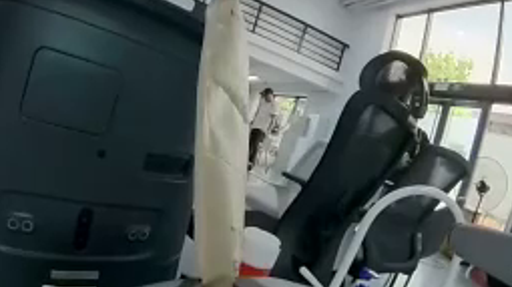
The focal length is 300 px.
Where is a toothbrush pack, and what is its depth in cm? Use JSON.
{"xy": [221, 145], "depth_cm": 10.8}
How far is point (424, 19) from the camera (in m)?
4.822
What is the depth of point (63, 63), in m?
0.465
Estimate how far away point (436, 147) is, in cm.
94.7
